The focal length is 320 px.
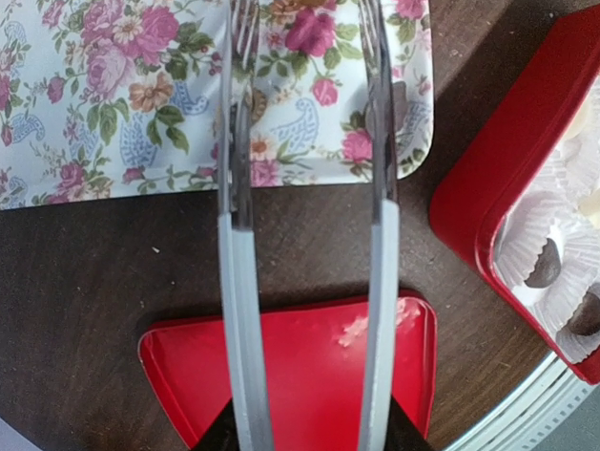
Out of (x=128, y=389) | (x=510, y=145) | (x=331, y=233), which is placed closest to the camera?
(x=510, y=145)

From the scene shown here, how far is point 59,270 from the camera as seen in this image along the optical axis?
0.570 ft

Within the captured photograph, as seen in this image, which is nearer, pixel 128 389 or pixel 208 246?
pixel 208 246

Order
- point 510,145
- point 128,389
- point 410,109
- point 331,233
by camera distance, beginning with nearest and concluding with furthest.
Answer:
point 510,145, point 410,109, point 331,233, point 128,389

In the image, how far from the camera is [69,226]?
0.17 metres

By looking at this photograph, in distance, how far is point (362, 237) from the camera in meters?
0.17

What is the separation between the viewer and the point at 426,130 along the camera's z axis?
0.14 m

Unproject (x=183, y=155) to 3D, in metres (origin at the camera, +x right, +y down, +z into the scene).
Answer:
(-0.058, -0.035, 0.152)

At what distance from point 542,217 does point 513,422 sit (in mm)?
214

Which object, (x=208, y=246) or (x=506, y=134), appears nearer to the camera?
(x=506, y=134)

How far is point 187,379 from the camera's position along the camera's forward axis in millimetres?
195

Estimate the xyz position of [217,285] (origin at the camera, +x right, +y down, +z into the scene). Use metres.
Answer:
(-0.046, 0.033, 0.175)

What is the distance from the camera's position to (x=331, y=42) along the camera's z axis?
137 mm

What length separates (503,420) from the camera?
21.5 centimetres

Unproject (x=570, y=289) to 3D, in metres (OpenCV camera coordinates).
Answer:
(0.180, 0.042, 0.158)

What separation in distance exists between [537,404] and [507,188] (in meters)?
0.25

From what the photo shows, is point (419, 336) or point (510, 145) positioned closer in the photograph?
point (510, 145)

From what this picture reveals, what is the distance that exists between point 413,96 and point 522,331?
183 mm

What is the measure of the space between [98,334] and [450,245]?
0.752ft

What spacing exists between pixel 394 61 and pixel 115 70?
0.469 feet

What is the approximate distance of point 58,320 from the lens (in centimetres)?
18.5

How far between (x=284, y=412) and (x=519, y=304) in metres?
0.17

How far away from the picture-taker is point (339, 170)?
0.473 feet
